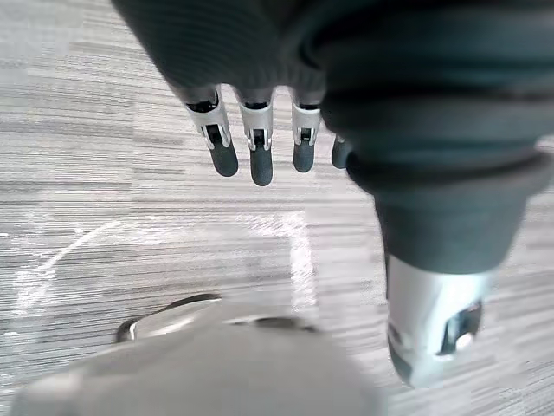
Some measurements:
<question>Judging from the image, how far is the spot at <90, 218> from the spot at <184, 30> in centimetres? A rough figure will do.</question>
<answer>About 52 cm.</answer>
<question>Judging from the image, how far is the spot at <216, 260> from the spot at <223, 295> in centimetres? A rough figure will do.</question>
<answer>About 7 cm.</answer>
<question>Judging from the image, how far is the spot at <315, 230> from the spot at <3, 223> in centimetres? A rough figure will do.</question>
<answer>About 56 cm.</answer>
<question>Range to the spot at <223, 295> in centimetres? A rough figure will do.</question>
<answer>About 50 cm.</answer>
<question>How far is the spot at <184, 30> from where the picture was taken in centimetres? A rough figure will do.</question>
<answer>About 6 cm.</answer>
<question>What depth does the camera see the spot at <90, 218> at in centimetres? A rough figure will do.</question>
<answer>About 47 cm.</answer>
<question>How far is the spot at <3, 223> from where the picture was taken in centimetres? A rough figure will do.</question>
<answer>About 43 cm.</answer>
